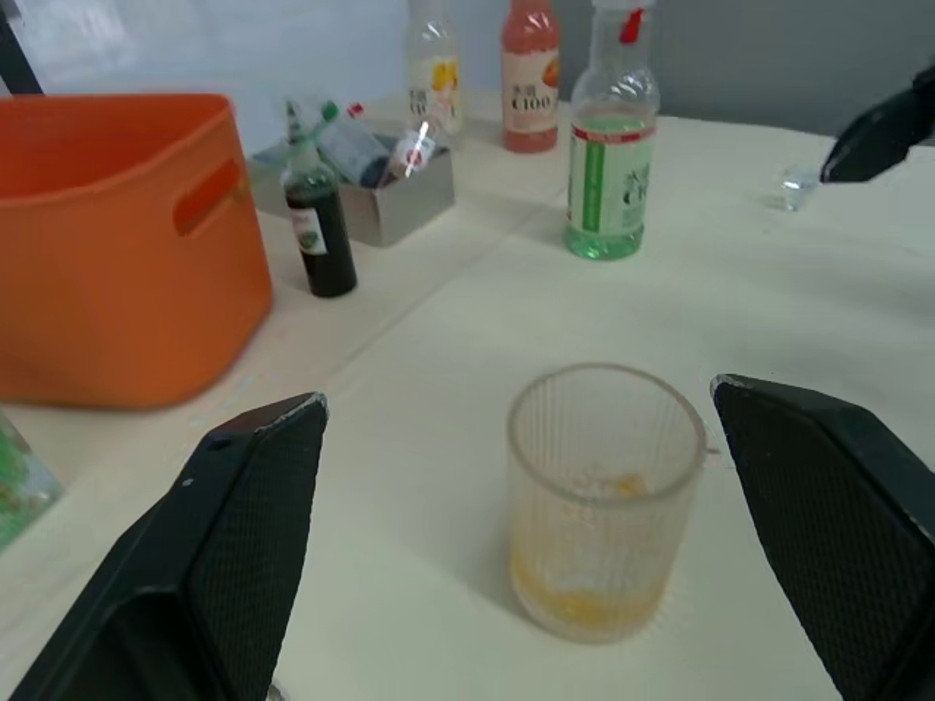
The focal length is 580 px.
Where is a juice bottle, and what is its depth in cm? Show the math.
Position in the image: (531, 29)
Endpoints: (503, 76), (558, 76)
Size in the image = 558 − 503 = 55 px
Actual size ≈ 6.1 cm
Distance = focal length × actual size / size in the image = 580 × 6.1 / 55 = 64.3 cm
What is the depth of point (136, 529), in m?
0.063
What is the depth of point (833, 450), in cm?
7.0
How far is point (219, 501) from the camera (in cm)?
6.5
